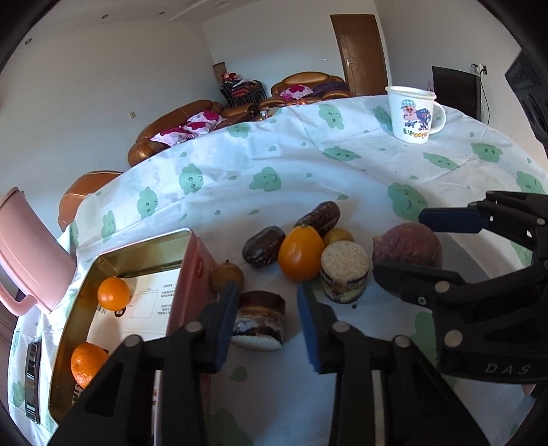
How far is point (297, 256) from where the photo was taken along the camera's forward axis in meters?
0.14

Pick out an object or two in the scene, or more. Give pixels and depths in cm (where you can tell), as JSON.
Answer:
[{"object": "white cartoon mug", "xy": [412, 113], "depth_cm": 24.4}, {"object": "round crumb-topped cake", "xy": [345, 271], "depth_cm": 12.3}, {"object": "purple round fruit", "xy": [407, 245], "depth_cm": 10.1}, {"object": "layered cake slice", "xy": [260, 320], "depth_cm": 11.0}, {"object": "pink tin", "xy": [191, 274], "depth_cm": 13.9}, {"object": "pink kettle", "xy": [30, 250]}]

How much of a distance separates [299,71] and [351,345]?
4.51 metres

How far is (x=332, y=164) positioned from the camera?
0.871 ft

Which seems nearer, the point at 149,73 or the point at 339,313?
the point at 339,313

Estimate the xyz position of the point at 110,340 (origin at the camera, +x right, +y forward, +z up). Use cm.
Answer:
(-16.0, 14.7, -10.7)

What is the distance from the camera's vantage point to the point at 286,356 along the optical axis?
0.12m

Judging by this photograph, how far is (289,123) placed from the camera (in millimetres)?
338

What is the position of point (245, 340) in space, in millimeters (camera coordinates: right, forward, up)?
(-13, 111, -62)

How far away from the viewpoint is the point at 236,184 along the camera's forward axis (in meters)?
0.30

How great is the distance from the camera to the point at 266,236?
16.8cm

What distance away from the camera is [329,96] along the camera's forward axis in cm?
265.9

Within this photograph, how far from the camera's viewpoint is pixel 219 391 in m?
0.11

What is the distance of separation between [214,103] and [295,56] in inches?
72.90

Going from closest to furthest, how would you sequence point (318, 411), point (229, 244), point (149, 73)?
point (318, 411)
point (229, 244)
point (149, 73)

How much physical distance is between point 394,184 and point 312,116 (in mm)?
227

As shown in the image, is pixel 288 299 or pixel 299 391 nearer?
pixel 299 391

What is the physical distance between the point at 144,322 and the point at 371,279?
0.661 ft
